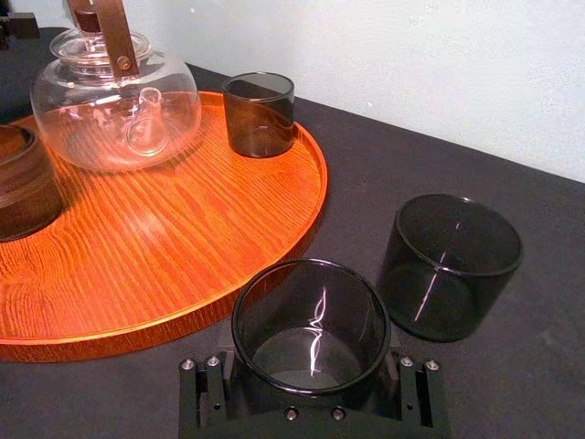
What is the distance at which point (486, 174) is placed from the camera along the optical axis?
33.6 cm

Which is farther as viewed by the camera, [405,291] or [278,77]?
[278,77]

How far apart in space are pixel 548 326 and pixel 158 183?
1.000 ft

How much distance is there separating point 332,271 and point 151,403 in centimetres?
11.1

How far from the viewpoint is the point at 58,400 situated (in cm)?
17.7

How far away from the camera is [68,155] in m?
0.304

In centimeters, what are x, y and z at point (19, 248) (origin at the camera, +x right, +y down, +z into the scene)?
(-19.4, 1.6, 25.1)

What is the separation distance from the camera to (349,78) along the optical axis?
425 mm

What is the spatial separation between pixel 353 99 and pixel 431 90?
9.5 centimetres

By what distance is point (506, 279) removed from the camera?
0.174 m

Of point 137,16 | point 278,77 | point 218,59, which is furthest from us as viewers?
point 137,16

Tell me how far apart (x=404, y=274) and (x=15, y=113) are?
483 mm

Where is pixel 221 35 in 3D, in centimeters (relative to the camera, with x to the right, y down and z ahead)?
(-10.3, -26.9, 50.7)

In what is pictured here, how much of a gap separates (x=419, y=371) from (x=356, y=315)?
0.042m

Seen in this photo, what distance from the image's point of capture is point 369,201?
30.2cm

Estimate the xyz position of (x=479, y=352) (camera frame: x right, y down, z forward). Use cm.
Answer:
(10.3, 7.1, 19.9)

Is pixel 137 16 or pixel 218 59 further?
pixel 137 16

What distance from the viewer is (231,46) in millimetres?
507

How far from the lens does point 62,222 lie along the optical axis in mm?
273

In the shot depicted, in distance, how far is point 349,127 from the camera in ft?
1.333

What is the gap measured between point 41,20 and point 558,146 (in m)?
0.985

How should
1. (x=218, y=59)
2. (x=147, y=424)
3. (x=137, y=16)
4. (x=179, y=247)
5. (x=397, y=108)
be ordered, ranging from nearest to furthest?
(x=147, y=424), (x=179, y=247), (x=397, y=108), (x=218, y=59), (x=137, y=16)

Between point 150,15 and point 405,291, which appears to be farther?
point 150,15
